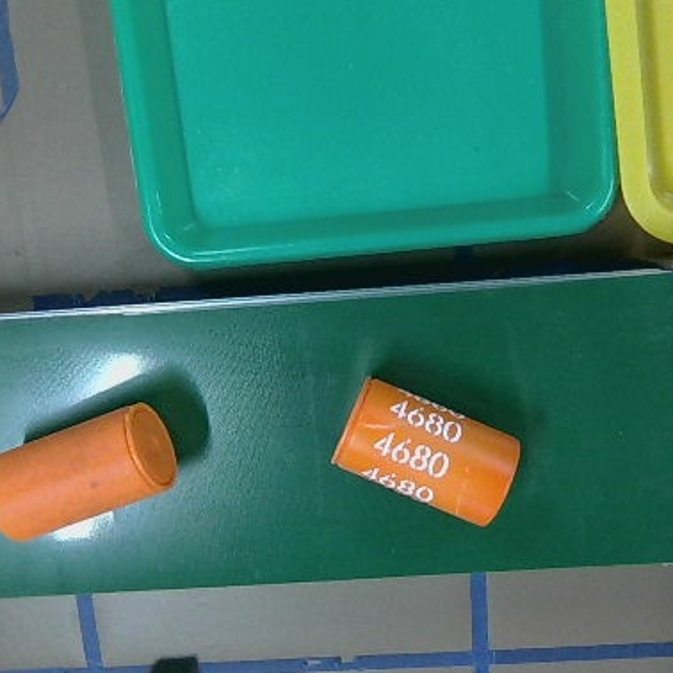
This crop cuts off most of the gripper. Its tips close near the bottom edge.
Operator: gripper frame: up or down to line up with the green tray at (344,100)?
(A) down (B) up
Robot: B
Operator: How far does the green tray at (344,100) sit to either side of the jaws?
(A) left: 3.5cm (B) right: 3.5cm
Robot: A
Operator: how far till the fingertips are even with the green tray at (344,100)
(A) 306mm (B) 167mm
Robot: A
